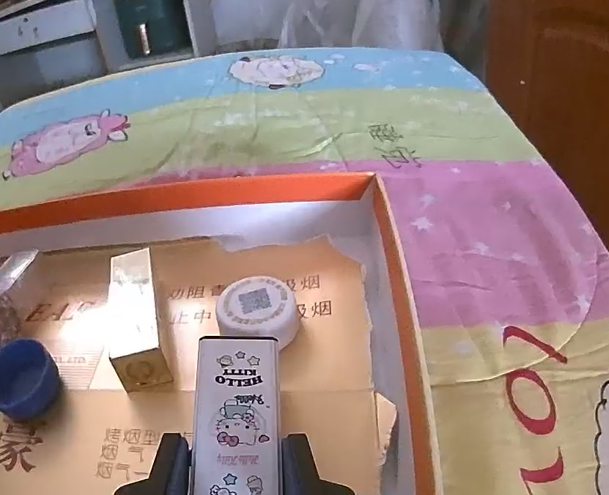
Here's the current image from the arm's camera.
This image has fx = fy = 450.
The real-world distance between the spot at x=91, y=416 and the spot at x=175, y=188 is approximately 104 mm.
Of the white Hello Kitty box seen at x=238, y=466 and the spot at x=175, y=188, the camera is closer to the white Hello Kitty box seen at x=238, y=466.
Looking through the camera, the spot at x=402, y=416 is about 127 mm away.
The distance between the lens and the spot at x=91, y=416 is 138 mm.
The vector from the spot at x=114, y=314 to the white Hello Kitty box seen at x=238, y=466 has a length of 77 mm.
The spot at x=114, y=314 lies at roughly 152 mm from the camera.
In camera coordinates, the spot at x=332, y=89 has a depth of 365 mm.
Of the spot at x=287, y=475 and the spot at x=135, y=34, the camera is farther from the spot at x=135, y=34.
